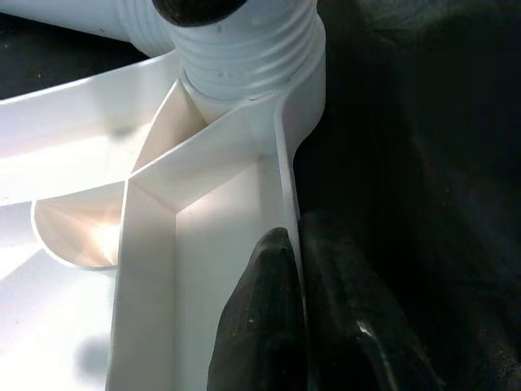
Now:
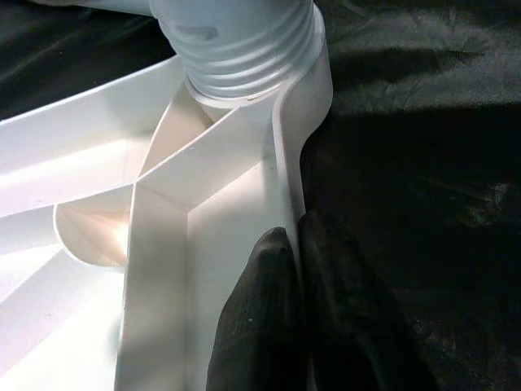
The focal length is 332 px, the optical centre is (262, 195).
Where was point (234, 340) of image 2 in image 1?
on the gripper
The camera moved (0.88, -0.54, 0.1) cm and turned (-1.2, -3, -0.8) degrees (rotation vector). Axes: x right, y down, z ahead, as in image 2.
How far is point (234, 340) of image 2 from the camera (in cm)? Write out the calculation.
In image 1: it moves with the camera, so can't triangulate
Estimated depth ≈ 5.8 cm
